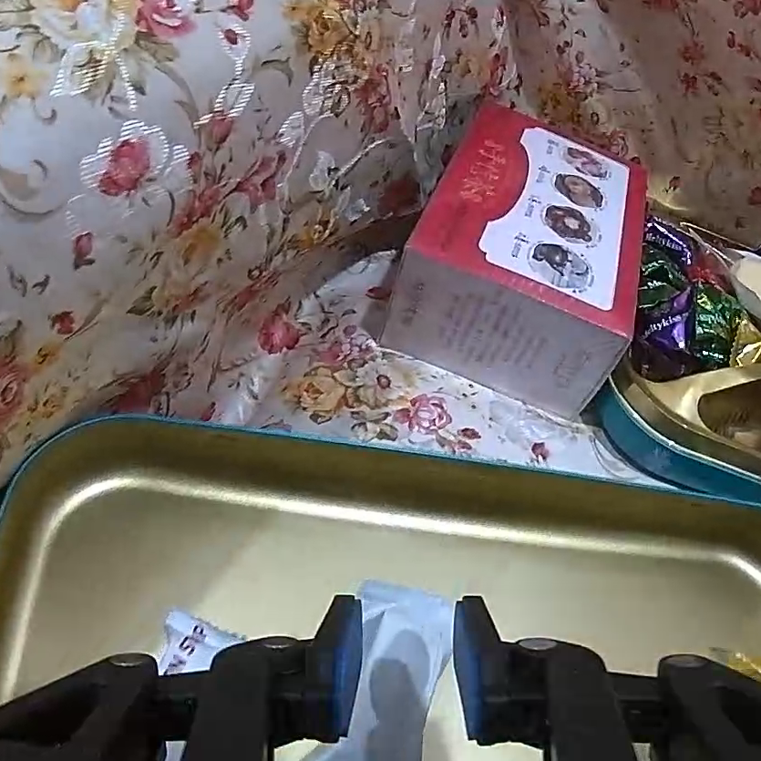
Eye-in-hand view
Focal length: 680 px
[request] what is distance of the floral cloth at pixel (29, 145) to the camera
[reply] 126 mm
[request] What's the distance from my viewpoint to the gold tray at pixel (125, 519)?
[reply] 222 mm
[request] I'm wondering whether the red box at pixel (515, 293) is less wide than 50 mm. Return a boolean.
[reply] False
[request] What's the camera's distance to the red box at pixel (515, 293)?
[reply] 261 mm
